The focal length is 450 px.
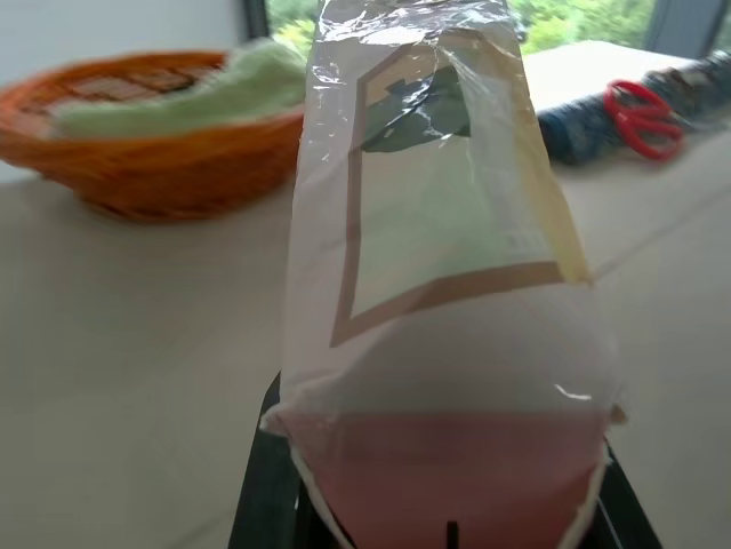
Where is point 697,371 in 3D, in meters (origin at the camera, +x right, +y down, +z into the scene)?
(0.162, 0.046, 0.217)

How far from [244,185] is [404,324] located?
274mm

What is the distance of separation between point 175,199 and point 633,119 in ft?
1.307

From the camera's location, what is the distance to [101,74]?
0.383 metres

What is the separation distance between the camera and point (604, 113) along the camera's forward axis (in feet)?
1.340

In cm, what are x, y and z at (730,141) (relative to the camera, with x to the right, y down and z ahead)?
(38.1, -14.2, 46.4)

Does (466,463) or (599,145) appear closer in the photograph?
(466,463)

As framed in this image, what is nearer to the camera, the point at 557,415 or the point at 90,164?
the point at 557,415

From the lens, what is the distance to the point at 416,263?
84mm

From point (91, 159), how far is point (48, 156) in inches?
1.30

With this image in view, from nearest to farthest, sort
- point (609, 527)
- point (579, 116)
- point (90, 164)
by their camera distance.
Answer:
point (609, 527) < point (90, 164) < point (579, 116)

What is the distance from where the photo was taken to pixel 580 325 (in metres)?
0.076

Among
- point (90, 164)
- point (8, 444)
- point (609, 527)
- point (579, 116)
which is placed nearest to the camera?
point (609, 527)

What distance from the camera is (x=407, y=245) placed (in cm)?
8.6

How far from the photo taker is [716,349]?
0.748 feet

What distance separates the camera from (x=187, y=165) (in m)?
0.287

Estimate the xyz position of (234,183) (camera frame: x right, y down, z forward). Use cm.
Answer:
(-9.2, -6.6, 31.6)

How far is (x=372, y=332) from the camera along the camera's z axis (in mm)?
77

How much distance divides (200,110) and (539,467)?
1.090 ft

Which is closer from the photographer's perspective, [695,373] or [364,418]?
[364,418]

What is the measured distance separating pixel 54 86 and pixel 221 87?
5.75 inches

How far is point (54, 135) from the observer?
0.973 ft
